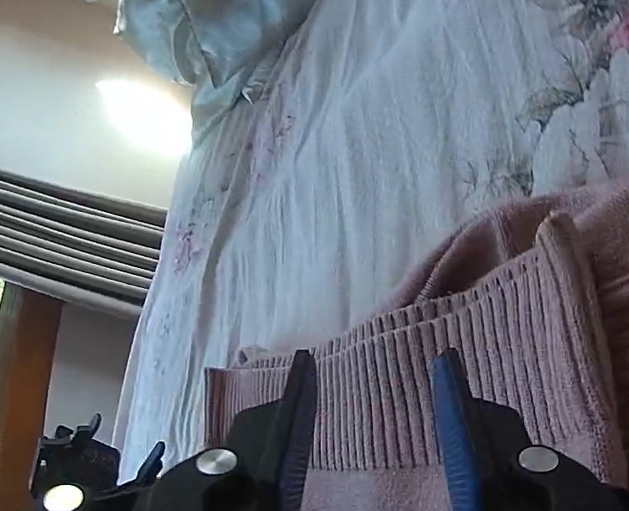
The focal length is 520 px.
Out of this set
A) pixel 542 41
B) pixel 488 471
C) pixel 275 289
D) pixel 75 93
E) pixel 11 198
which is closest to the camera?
pixel 488 471

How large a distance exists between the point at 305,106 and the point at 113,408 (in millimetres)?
1304

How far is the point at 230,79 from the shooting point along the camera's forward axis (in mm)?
853

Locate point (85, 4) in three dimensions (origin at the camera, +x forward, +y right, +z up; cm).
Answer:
(191.1, -104.7, 107.9)

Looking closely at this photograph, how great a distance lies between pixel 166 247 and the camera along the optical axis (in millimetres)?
1015

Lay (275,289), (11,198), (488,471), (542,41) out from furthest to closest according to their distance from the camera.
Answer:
(11,198) > (275,289) > (542,41) > (488,471)

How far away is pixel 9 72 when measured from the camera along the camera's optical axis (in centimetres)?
163.0

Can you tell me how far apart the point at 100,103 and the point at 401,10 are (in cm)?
168.9

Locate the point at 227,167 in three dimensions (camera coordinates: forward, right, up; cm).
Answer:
(86.4, -15.1, 14.8)

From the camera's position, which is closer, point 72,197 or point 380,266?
point 380,266

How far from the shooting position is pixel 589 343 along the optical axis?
161mm

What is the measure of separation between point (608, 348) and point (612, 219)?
0.172ft

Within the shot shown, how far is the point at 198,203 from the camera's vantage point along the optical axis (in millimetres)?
919

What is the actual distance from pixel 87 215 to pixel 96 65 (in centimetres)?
75.4

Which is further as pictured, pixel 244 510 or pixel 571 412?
pixel 571 412

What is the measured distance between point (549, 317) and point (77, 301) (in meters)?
1.511

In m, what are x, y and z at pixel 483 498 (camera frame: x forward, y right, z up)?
(0.075, 0.027, -0.041)

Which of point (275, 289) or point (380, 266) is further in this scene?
point (275, 289)

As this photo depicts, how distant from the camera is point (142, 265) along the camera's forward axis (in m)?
1.560

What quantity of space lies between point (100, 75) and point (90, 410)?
127.4cm

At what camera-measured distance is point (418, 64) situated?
1.218 feet

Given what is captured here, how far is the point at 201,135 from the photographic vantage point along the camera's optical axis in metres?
1.044

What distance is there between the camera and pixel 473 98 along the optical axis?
12.54 inches
